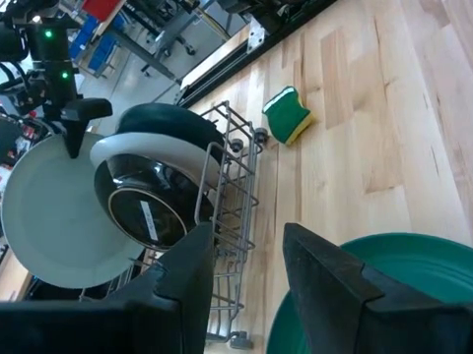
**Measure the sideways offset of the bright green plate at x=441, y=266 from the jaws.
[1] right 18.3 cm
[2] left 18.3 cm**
1

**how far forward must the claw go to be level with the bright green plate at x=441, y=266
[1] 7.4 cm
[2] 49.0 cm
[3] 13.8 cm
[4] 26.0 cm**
3

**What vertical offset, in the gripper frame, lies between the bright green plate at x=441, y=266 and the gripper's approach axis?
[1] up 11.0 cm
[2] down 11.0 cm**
2

